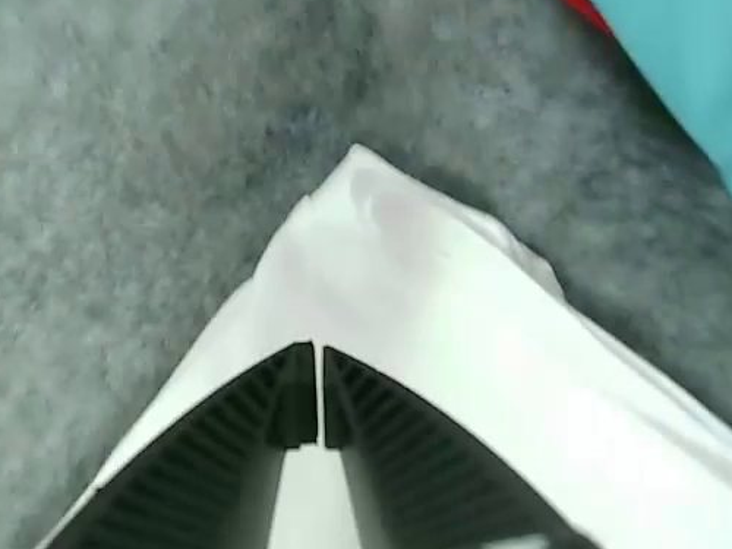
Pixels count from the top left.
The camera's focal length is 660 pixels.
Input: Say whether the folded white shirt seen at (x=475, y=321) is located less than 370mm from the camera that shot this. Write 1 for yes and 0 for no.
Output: 1
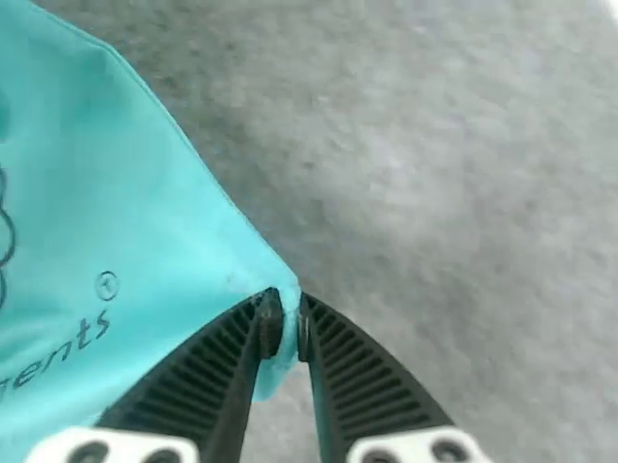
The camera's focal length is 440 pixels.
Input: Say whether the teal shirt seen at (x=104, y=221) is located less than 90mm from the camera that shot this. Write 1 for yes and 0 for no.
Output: 0
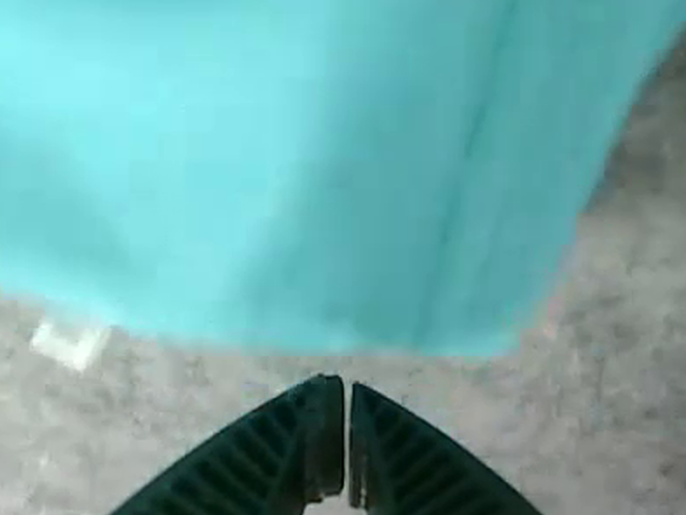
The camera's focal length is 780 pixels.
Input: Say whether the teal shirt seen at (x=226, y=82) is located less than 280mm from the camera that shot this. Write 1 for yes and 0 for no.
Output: 1
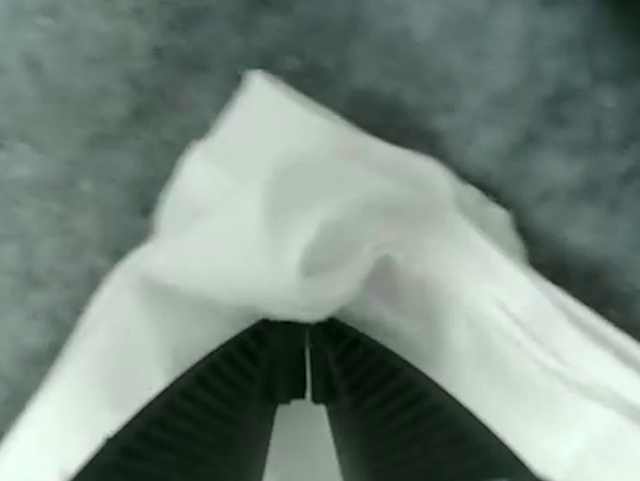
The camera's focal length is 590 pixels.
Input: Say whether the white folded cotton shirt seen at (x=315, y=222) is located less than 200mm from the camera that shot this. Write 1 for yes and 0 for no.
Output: 1
